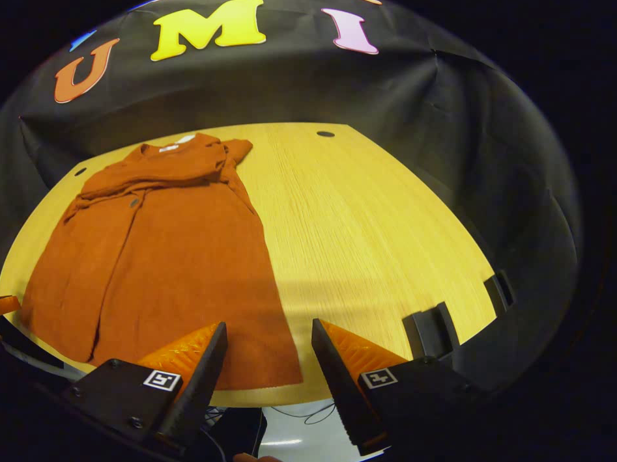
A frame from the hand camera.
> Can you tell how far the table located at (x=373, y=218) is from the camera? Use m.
0.303 m
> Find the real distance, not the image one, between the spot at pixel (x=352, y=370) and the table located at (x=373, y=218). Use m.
0.253 m
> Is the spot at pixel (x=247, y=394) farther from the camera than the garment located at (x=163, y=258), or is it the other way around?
The garment located at (x=163, y=258)
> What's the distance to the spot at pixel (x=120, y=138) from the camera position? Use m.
0.433 m
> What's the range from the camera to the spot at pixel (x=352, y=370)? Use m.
0.081 m
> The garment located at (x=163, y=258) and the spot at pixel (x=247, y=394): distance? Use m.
0.190 m
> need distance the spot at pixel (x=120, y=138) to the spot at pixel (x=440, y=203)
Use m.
0.972 m
